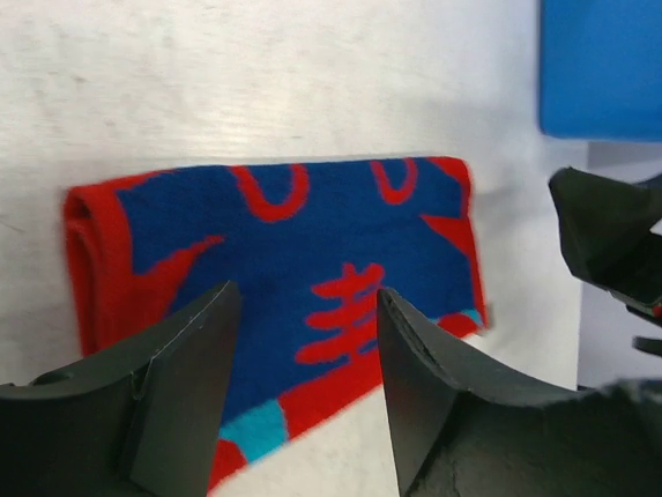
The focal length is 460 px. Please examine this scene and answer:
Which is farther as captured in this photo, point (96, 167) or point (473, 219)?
point (473, 219)

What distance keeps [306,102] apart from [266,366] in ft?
0.416

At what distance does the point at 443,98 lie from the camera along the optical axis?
314 mm

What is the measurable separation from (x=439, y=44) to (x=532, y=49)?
0.557ft

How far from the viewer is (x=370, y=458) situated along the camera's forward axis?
11.31 inches

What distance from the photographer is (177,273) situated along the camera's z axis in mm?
166

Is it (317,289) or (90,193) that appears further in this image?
(317,289)

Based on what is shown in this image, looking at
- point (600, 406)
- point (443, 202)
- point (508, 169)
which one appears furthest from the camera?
point (508, 169)

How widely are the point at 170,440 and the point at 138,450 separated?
1.6cm

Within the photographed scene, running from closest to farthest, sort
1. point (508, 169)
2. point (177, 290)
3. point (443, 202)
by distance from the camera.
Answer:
point (177, 290), point (443, 202), point (508, 169)

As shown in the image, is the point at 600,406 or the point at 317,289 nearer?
the point at 600,406

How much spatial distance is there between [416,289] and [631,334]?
53.8 centimetres

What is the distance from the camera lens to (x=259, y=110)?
0.201 metres

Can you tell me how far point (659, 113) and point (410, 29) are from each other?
9.56 inches

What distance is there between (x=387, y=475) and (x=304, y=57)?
0.263 m

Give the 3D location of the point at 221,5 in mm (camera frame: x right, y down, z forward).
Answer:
(-45, -99, 182)

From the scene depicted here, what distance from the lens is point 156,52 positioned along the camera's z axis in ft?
0.538

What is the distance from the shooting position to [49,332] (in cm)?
14.6

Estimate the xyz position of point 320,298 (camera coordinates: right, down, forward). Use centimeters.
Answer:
(-0.5, 2.5, 22.5)

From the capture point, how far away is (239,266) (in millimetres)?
190

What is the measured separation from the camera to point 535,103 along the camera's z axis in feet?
1.434

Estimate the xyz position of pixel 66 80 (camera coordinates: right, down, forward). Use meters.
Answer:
(-0.086, -0.054, 0.143)

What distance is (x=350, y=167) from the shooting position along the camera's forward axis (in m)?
0.240
